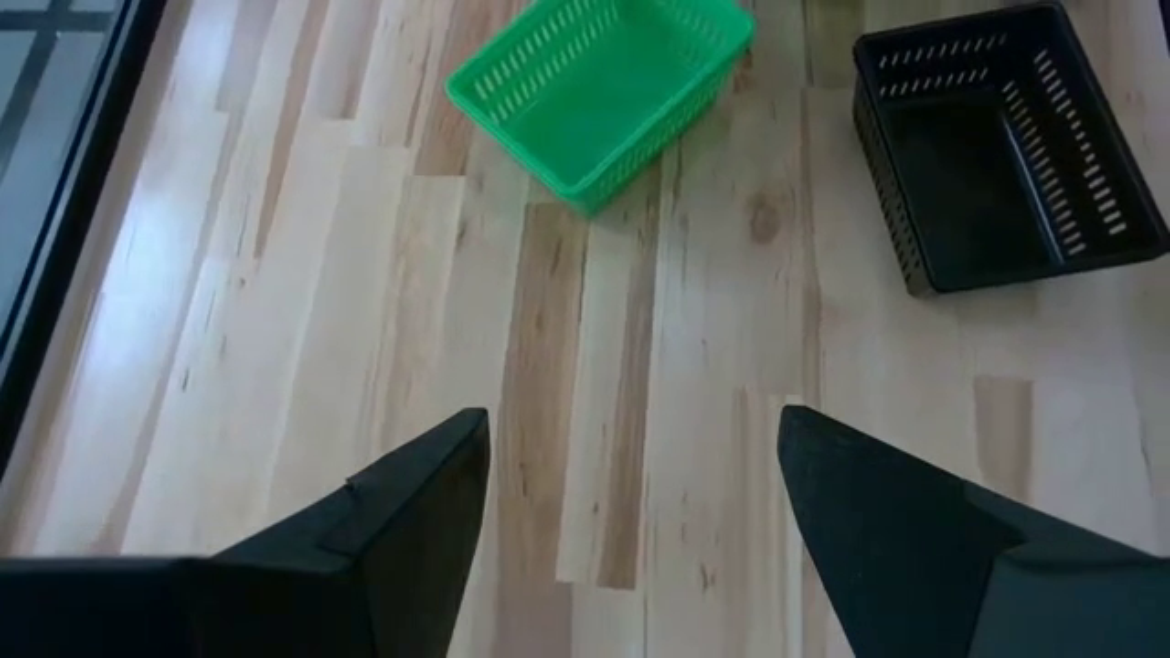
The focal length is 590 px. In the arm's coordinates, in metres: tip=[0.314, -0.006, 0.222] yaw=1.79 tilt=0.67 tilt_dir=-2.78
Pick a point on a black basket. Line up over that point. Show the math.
Black basket: pixel (1017, 203)
Where the gripper would land: (654, 497)
Gap right in the picture ≈ 0.225 m
Gap up in the picture ≈ 0.170 m
Picture right, in the arm's axes = (cos(yaw), sin(yaw)) = (cos(1.79), sin(1.79)) = (-0.217, 0.976)
Picture up, in the arm's axes = (-sin(yaw), cos(yaw)) = (-0.976, -0.217)
Move = gap right × picture right + gap up × picture up = 0.225 × (-0.217, 0.976) + 0.170 × (-0.976, -0.217) = (-0.215, 0.183) m
Target = tip + move = (0.314, -0.006) + (-0.215, 0.183) = (0.099, 0.177) m
Length of the move = √((-0.215)² + 0.183²) = 0.282 m
Lined up before the move (within 0.02 m)? 0.282 ≥ 0.02, so no
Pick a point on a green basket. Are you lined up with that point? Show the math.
Green basket: pixel (587, 84)
Where the gripper would land: (654, 497)
Gap right in the picture ≈ -0.037 m
Gap up in the picture ≈ 0.276 m
Picture right, in the arm's axes = (cos(yaw), sin(yaw)) = (cos(1.79), sin(1.79)) = (-0.217, 0.976)
Picture up, in the arm's axes = (-sin(yaw), cos(yaw)) = (-0.976, -0.217)
Move = gap right × picture right + gap up × picture up = -0.037 × (-0.217, 0.976) + 0.276 × (-0.976, -0.217) = (-0.261, -0.096) m
Target = tip + move = (0.314, -0.006) + (-0.261, -0.096) = (0.053, -0.102) m
Length of the move = √((-0.261)² + (-0.096)²) = 0.278 m
Lined up (within 0.02 m)? 0.278 ≥ 0.02, so no
